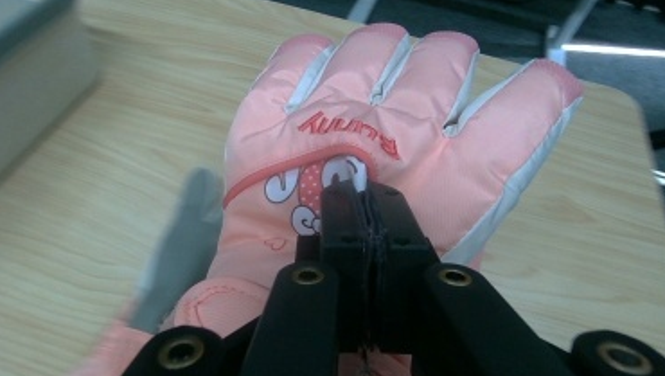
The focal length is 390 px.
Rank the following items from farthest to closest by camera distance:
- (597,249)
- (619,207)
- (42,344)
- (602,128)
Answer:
(602,128)
(619,207)
(597,249)
(42,344)

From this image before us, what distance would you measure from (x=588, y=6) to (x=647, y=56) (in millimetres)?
445

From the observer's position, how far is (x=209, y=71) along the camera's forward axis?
1.220 ft

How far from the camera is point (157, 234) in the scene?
26.6cm

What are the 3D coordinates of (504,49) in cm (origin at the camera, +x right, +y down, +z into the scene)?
(64.6, -52.2, 150.4)

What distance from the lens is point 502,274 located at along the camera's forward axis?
27.9 centimetres

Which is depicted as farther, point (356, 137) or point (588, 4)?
point (588, 4)

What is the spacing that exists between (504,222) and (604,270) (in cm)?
7.6

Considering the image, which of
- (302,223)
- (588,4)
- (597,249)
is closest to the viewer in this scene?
(302,223)

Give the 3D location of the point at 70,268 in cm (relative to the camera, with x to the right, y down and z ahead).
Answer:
(-17.1, 5.3, 24.5)

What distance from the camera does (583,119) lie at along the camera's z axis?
38.6 centimetres

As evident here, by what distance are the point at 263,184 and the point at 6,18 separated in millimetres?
369

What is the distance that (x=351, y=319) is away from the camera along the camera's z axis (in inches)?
3.20

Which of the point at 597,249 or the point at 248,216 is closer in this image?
the point at 248,216

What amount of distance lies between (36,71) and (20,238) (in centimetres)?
12.0

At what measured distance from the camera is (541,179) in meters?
0.335

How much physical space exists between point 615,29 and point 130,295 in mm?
2067

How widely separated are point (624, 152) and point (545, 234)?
0.459 feet

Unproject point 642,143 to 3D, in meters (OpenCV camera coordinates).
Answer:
(0.290, -0.042, 0.375)

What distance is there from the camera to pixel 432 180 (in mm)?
134

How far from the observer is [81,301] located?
0.234m

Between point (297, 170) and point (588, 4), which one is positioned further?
point (588, 4)

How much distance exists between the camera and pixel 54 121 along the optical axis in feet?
1.009
